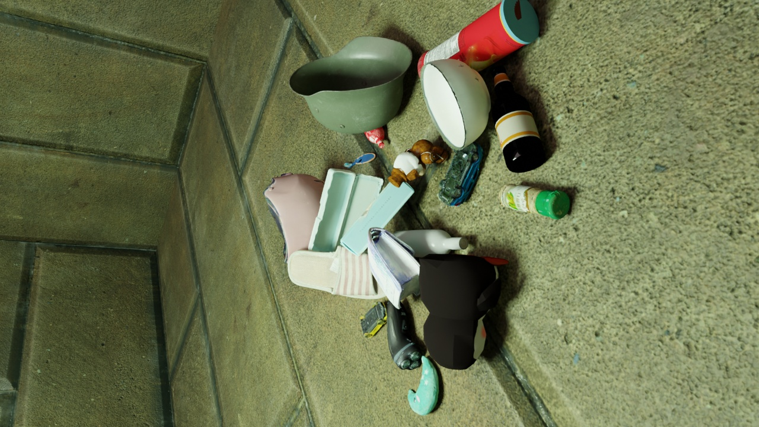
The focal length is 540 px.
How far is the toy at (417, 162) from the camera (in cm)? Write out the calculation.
Opposite edges: (388, 182), (441, 147)
Real size ≈ 12.0 cm
Size in the image = sqrt((441 - 388)^2 + (182 - 147)^2) = 64 px
Depth = focal length * real size / size in the image = 540 * 12.0 / 64 = 101.2 cm
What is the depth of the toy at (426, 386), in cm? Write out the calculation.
Opposite edges: (433, 365), (415, 412)
Real size ≈ 9.5 cm
Size in the image = sqrt((433 - 415)^2 + (412 - 365)^2) = 50 px
Depth = focal length * real size / size in the image = 540 * 9.5 / 50 = 102.6 cm
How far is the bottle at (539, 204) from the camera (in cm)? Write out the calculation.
Opposite edges: (499, 194), (570, 206)
Real size ≈ 10.8 cm
Size in the image = sqrt((570 - 499)^2 + (206 - 194)^2) = 72 px
Depth = focal length * real size / size in the image = 540 * 10.8 / 72 = 81.0 cm
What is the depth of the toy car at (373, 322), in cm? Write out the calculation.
Opposite edges: (386, 308), (362, 332)
Real size ≈ 7.2 cm
Size in the image = sqrt((386 - 362)^2 + (332 - 308)^2) = 34 px
Depth = focal length * real size / size in the image = 540 * 7.2 / 34 = 114.4 cm
